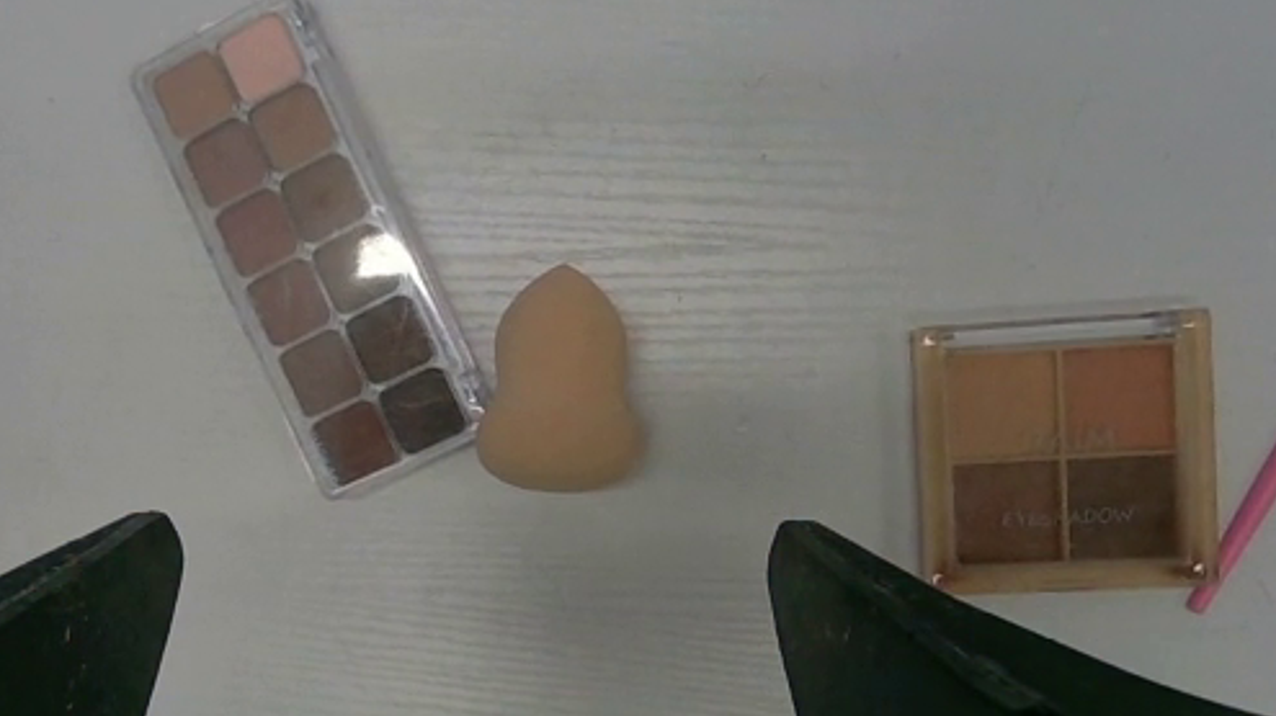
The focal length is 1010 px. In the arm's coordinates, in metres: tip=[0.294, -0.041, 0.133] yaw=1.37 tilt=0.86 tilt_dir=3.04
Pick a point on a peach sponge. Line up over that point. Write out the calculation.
Peach sponge: at (563, 387)
Where the gripper would land: (530, 484)
Offset right in the picture: about 0.008 m
Offset up in the picture: about 0.024 m
Picture right, in the arm's axes = (cos(yaw), sin(yaw)) = (cos(1.37), sin(1.37)) = (0.199, 0.980)
Picture up, in the arm's axes = (-sin(yaw), cos(yaw)) = (-0.980, 0.199)
Move = offset right * picture right + offset up * picture up = 0.008 * (0.199, 0.980) + 0.024 * (-0.980, 0.199) = (-0.022, 0.013) m
Goal = tip + move = (0.294, -0.041) + (-0.022, 0.013) = (0.272, -0.028) m
Distance to move = sqrt((-0.022)^2 + 0.013^2) = 0.026 m
Lined up already (within 0.02 m)? 0.026 >= 0.02, so no
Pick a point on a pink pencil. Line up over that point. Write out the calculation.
Pink pencil: at (1269, 472)
Where the gripper would land: (530, 484)
Offset right in the picture: about 0.179 m
Offset up in the picture: about 0.005 m
Picture right, in the arm's axes = (cos(yaw), sin(yaw)) = (cos(1.37), sin(1.37)) = (0.199, 0.980)
Picture up, in the arm's axes = (-sin(yaw), cos(yaw)) = (-0.980, 0.199)
Move = offset right * picture right + offset up * picture up = 0.179 * (0.199, 0.980) + 0.005 * (-0.980, 0.199) = (0.031, 0.176) m
Goal = tip + move = (0.294, -0.041) + (0.031, 0.176) = (0.325, 0.135) m
Distance to move = sqrt(0.031^2 + 0.176^2) = 0.179 m
Lined up already (within 0.02 m)? 0.179 >= 0.02, so no
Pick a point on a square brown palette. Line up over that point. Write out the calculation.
Square brown palette: at (1065, 449)
Where the gripper would land: (530, 484)
Offset right in the picture: about 0.130 m
Offset up in the picture: about 0.010 m
Picture right, in the arm's axes = (cos(yaw), sin(yaw)) = (cos(1.37), sin(1.37)) = (0.199, 0.980)
Picture up, in the arm's axes = (-sin(yaw), cos(yaw)) = (-0.980, 0.199)
Move = offset right * picture right + offset up * picture up = 0.130 * (0.199, 0.980) + 0.010 * (-0.980, 0.199) = (0.016, 0.129) m
Goal = tip + move = (0.294, -0.041) + (0.016, 0.129) = (0.310, 0.088) m
Distance to move = sqrt(0.016^2 + 0.129^2) = 0.130 m
Lined up already (within 0.02 m)? 0.130 >= 0.02, so no
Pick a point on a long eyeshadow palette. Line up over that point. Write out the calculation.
Long eyeshadow palette: at (305, 243)
Where the gripper would land: (530, 484)
Offset right in the picture: about -0.063 m
Offset up in the picture: about 0.063 m
Picture right, in the arm's axes = (cos(yaw), sin(yaw)) = (cos(1.37), sin(1.37)) = (0.199, 0.980)
Picture up, in the arm's axes = (-sin(yaw), cos(yaw)) = (-0.980, 0.199)
Move = offset right * picture right + offset up * picture up = -0.063 * (0.199, 0.980) + 0.063 * (-0.980, 0.199) = (-0.074, -0.049) m
Goal = tip + move = (0.294, -0.041) + (-0.074, -0.049) = (0.220, -0.090) m
Distance to move = sqrt((-0.074)^2 + (-0.049)^2) = 0.089 m
Lined up already (within 0.02 m)? 0.089 >= 0.02, so no
